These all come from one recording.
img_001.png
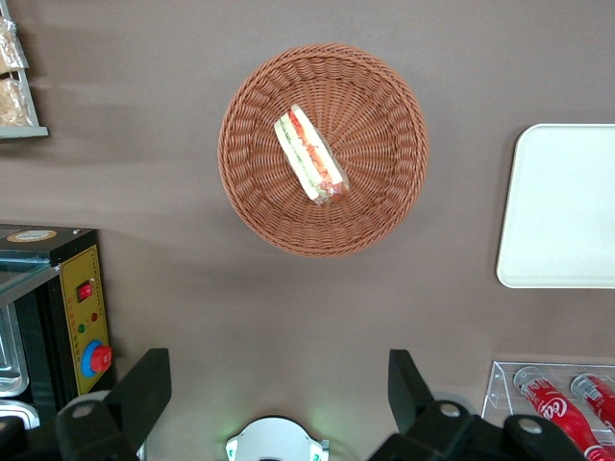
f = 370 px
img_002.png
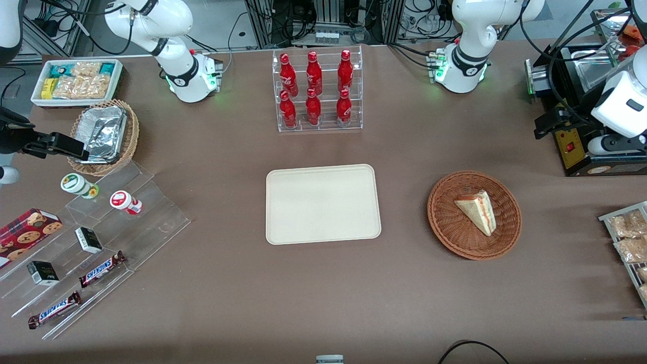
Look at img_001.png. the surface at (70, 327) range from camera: 54.9 centimetres
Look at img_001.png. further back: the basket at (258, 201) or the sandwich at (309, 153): the basket
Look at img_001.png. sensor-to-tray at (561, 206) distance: 59.0 centimetres
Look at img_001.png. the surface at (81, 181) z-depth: 59.0 centimetres
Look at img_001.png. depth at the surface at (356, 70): 50.0 centimetres
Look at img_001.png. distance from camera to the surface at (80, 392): 57.9 centimetres
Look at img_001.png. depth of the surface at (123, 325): 66.5 centimetres
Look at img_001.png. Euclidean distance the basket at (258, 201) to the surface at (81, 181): 28.9 centimetres
